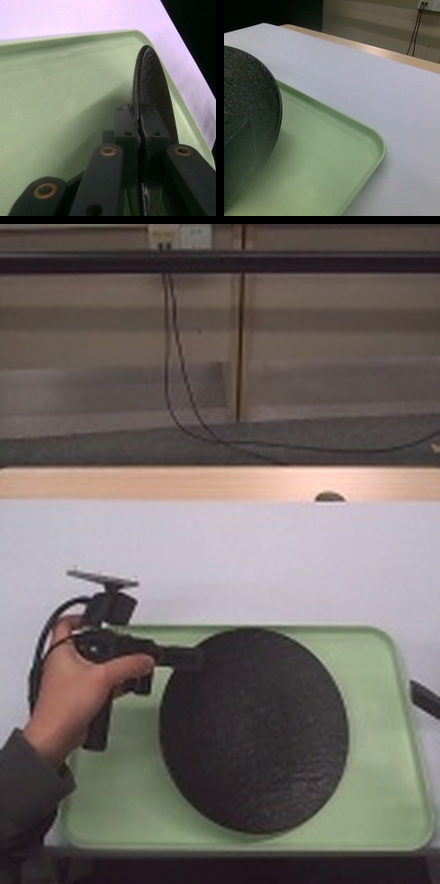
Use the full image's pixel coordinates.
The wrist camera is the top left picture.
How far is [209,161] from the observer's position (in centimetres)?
34.6

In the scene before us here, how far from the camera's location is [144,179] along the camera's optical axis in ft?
0.274

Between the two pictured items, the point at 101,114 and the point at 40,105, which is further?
the point at 101,114

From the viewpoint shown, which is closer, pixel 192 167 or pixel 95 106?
pixel 192 167

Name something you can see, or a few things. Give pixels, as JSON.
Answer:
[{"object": "plate", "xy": [153, 92]}]

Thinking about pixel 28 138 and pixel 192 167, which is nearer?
pixel 192 167

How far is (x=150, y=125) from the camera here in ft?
0.293

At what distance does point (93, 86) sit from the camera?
210 mm

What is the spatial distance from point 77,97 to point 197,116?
0.302m

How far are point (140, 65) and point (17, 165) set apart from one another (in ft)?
0.382

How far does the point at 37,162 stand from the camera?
0.143m

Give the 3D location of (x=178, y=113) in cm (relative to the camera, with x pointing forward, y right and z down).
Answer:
(33.2, 12.2, 1.0)

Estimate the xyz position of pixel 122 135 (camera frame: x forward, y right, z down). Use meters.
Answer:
(0.083, 0.006, 0.012)

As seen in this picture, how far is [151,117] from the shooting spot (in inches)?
3.91

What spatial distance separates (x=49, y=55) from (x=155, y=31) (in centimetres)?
28.0

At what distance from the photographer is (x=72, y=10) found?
0.235m

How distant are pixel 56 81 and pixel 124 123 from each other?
0.345 feet

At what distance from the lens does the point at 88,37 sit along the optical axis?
0.221m
